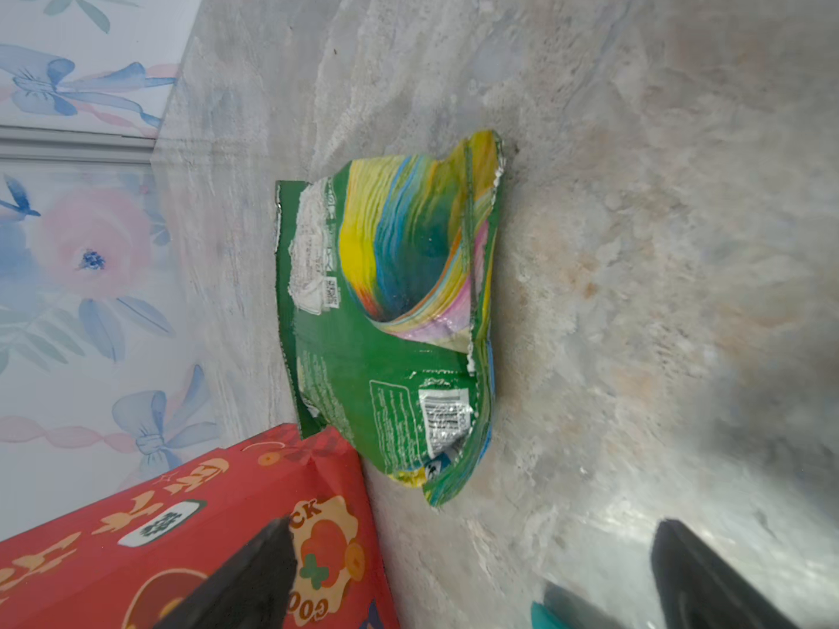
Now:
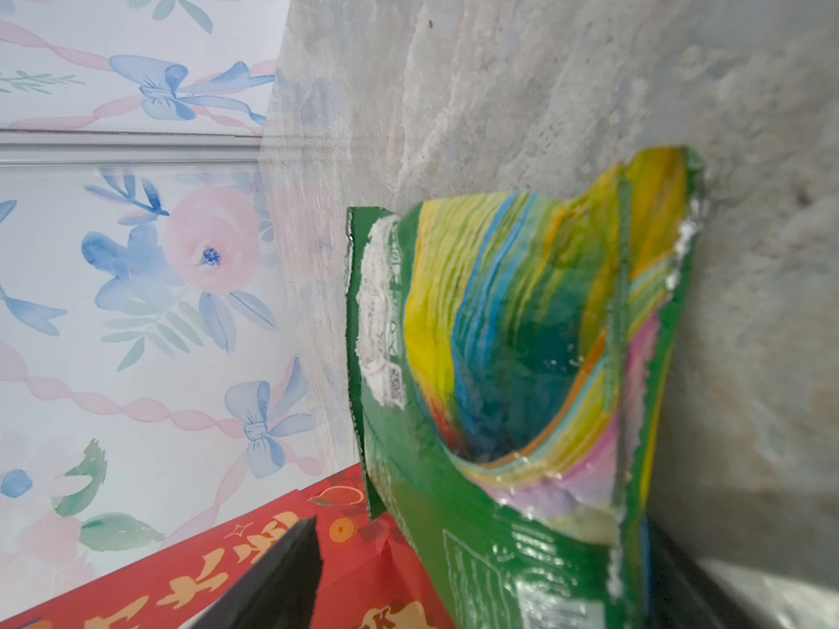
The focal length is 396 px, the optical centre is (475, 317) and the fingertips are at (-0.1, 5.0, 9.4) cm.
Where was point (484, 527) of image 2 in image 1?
[398, 361]
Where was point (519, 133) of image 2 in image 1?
[396, 124]
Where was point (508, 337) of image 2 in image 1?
[408, 237]
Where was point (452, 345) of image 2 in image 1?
[374, 248]
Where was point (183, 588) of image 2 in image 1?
[117, 520]
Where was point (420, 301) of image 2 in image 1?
[350, 225]
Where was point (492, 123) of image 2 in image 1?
[380, 119]
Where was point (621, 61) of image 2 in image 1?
[444, 85]
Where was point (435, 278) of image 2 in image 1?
[361, 209]
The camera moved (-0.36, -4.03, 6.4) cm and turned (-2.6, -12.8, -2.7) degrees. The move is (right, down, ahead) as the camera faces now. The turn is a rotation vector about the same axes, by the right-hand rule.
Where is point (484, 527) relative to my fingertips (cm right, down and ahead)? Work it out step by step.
Same point in image 1: (398, 361)
Lens distortion: small
Corrected for the turn = (398, 361) rotated by (2.6, 12.8, 2.7) degrees = (486, 341)
Disparity in y = 341 - 527 = -186 px
Pixels from centre = 341 - 317 = 24 px
Depth = (focal length * move down - pixels from centre * move ahead) / disparity = (396 * (-4.03) - 24 * 6.4) / (-186) = (-1595.88 - 153.6) / (-186) = -1749.48 / (-186) = 9.4 cm
Right of the camera ~ 0.2 cm
Down from the camera ~ 4.7 cm
Offset = (right, down, depth) - fingertips = (0.2, 4.7, 9.4) - (-0.1, 5.0, 9.4) = (0.3, -0.3, 0.0) cm
Would the fingertips close on that exact spot? yes
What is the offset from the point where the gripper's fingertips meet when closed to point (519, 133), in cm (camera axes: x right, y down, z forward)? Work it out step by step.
Same point in image 1: (396, 124)
Lens distortion: small, but non-square pixels can throw off triangulation
Depth ~ 10.6 cm
Right of the camera ~ 1.2 cm
Down from the camera ~ -4.6 cm
Offset = (right, down, depth) - fingertips = (1.2, -4.6, 10.6) - (-0.1, 5.0, 9.4) = (1.3, -9.6, 1.2) cm
Would the fingertips close on that exact spot? no
